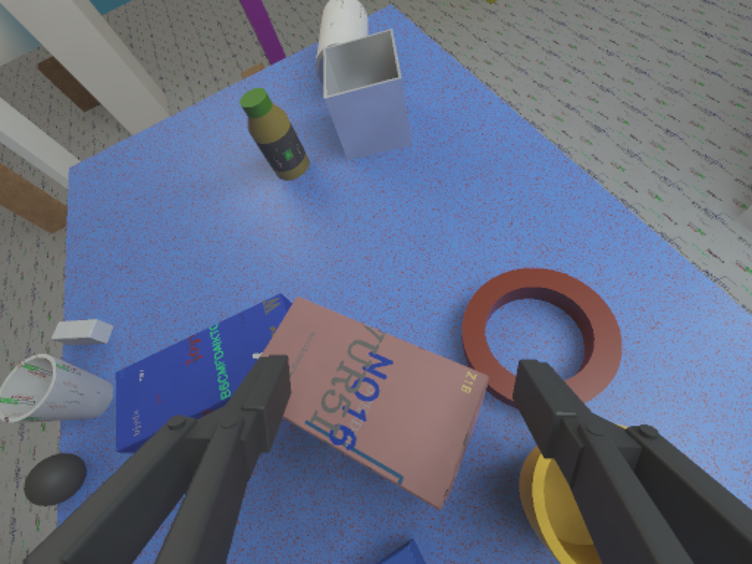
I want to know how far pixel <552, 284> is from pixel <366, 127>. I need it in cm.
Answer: 25.4
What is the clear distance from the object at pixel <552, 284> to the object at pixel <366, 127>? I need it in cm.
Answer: 20.5
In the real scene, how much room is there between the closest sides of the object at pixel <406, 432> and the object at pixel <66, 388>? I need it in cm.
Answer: 22.0
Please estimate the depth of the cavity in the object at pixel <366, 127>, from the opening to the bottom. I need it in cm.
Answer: 8.1
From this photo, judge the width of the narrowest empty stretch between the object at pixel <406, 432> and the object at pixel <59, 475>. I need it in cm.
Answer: 22.1
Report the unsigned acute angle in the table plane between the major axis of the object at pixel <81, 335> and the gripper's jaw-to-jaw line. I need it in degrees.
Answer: 1
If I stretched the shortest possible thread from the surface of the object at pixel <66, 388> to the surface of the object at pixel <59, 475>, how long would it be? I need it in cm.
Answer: 2.7
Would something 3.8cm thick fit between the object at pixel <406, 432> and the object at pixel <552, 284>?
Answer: No
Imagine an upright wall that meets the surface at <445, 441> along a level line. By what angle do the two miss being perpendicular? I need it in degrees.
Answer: 0
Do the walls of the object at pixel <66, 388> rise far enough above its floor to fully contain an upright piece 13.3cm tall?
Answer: No
